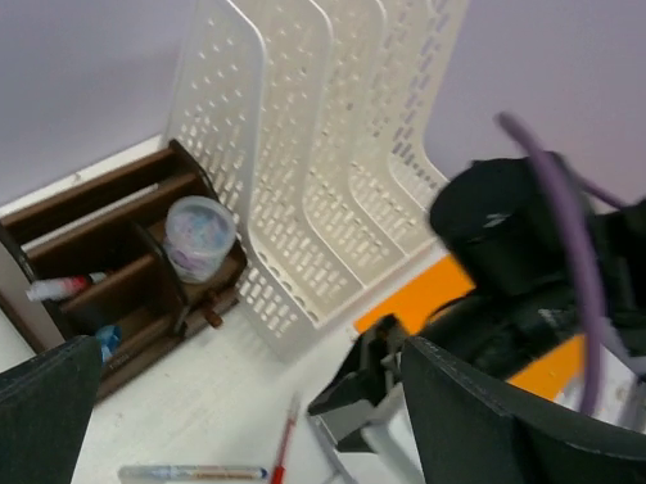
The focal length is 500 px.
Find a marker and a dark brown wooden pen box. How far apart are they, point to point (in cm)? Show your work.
Marker: at (139, 474), depth ~ 43.9 cm
Dark brown wooden pen box: at (158, 310), depth ~ 48.0 cm
Difference across the image ~ 14.3 cm
Depth difference = 48.0 - 43.9 = 4.1 cm
Distance = sqrt(difference across the image**2 + depth difference**2) = sqrt(14.3**2 + 4.1**2) = 14.9 cm
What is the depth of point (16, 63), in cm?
41.6
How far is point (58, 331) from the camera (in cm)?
37.7
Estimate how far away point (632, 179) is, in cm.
64.8
